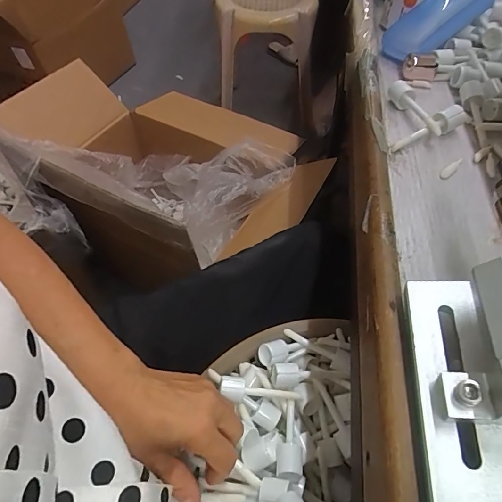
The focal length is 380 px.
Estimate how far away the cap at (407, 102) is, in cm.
34.8
